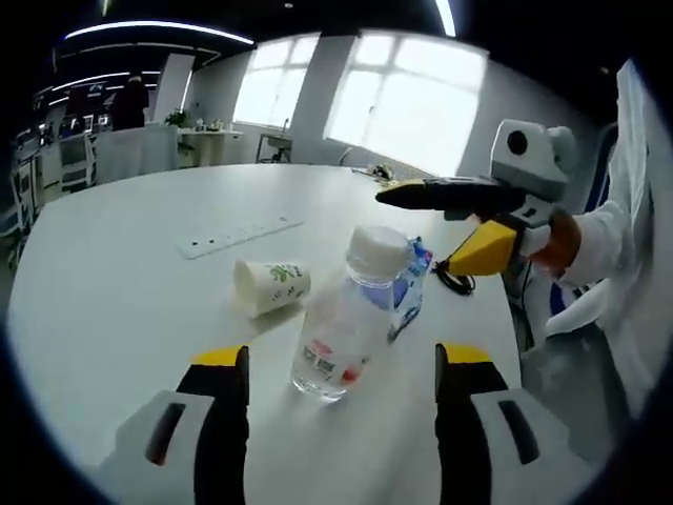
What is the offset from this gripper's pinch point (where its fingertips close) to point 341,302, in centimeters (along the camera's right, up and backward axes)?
(0.2, 2.1, 0.3)

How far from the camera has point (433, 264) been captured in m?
0.542

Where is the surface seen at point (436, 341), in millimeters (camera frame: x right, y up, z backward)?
(145, -142, -299)

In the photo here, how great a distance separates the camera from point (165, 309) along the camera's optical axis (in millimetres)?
202

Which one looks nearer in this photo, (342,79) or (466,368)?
(466,368)

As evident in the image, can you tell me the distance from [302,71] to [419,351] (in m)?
3.769

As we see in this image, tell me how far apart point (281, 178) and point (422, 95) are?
2164 mm

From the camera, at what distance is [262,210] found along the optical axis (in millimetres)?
528

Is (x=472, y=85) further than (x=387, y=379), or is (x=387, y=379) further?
(x=472, y=85)

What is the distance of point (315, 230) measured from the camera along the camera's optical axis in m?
0.512

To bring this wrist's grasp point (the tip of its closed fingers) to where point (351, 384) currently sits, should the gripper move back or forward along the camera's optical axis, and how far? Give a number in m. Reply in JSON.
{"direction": "forward", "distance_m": 0.026}

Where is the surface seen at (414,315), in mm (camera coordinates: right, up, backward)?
(117, -106, -335)

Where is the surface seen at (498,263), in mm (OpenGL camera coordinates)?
(95, -9, -110)

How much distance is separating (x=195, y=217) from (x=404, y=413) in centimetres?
51.5

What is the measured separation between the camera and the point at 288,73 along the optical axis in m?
2.682

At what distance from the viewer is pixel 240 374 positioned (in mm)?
77

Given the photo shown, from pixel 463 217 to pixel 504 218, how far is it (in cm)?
8.7

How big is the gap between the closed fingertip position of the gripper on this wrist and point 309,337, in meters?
0.023

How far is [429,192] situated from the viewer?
18.5cm

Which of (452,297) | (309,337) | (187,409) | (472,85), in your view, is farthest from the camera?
(472,85)

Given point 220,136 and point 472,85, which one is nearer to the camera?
point 472,85

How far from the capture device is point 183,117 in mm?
2182

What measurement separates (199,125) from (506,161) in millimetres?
3497

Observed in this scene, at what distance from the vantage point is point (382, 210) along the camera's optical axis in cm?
83.2

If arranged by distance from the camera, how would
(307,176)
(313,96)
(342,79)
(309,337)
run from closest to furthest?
1. (309,337)
2. (307,176)
3. (342,79)
4. (313,96)

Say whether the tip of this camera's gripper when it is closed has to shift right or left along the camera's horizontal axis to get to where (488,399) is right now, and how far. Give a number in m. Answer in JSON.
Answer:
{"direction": "right", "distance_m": 0.052}

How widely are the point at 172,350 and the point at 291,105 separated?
3599mm
